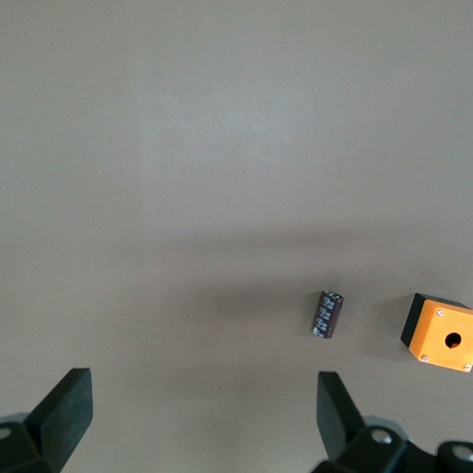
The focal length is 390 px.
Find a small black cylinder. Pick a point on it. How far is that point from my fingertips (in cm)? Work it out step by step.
Where the fingertips would meet: pixel (208, 380), depth ≈ 16.4 cm
Small black cylinder: pixel (329, 314), depth ≈ 53.3 cm
Forward = object depth − fingertip depth = 53.3 − 16.4 = 36.9 cm
Right of the fingertips ≈ 14.3 cm
Down from the fingertips ≈ 4.2 cm
Total distance = √(forward² + right² + down²) = √(36.9² + 14.3² + 4.2²) = 39.8 cm
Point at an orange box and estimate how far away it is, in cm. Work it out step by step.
Pixel: (444, 334)
Edges: (435, 364), (452, 303)
Size in the image = √((452 − 435)² + (364 − 303)²) = 63 px
Physical size ≈ 8.3 cm
Distance = focal length × physical size ÷ size in the image = 390 × 8.3 ÷ 63 = 51.4 cm
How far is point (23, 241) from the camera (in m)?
0.561
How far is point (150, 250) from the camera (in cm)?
55.5
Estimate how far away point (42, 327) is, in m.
0.584
